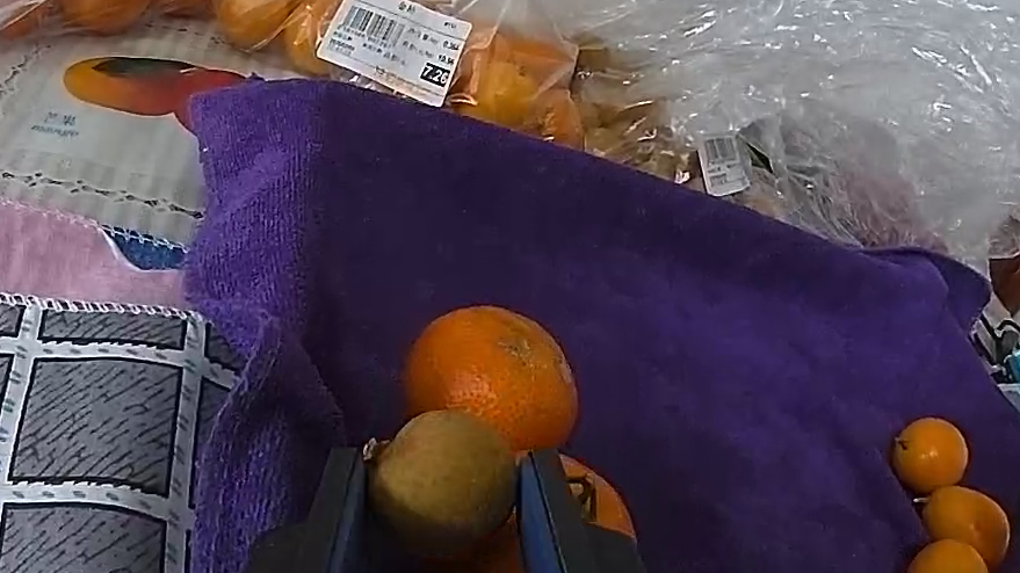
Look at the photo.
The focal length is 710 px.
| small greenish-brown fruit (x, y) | column 443, row 487 |
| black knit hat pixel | not in the image |
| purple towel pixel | column 687, row 319 |
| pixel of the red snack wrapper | not visible |
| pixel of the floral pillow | floral pillow not visible |
